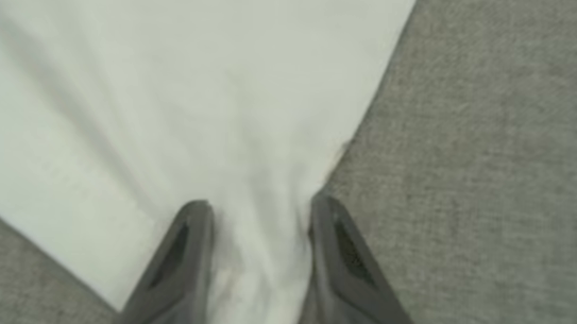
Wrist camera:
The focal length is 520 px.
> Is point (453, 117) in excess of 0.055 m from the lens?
yes
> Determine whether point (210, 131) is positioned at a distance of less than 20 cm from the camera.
yes
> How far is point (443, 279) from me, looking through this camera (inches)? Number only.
3.5
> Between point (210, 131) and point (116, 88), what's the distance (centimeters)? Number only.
2.1
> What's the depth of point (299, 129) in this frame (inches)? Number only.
3.8
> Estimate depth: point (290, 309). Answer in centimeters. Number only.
8.7
